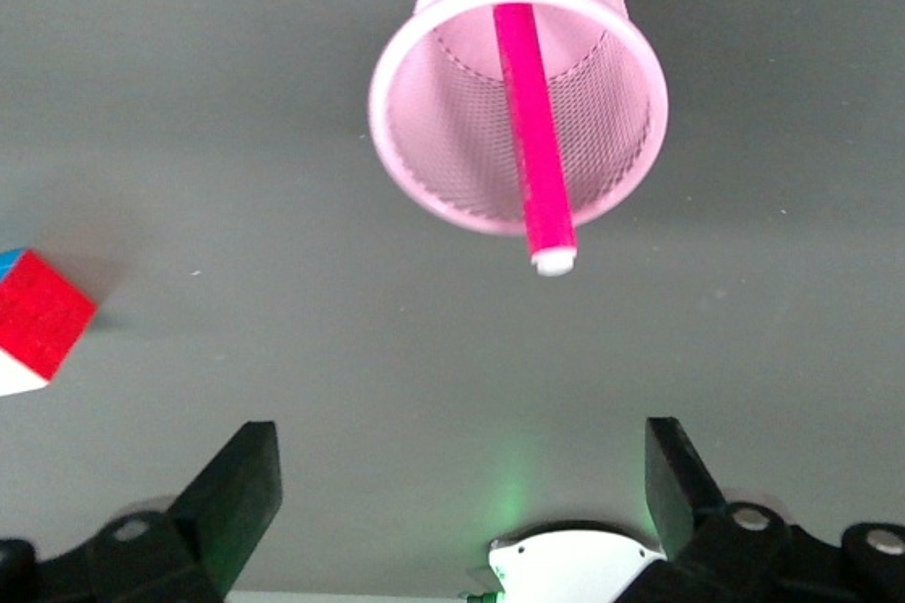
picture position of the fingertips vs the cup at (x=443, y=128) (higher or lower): lower
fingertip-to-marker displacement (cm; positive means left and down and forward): (-2, -9, 5)
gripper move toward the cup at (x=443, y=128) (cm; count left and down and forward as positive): (1, -9, 8)
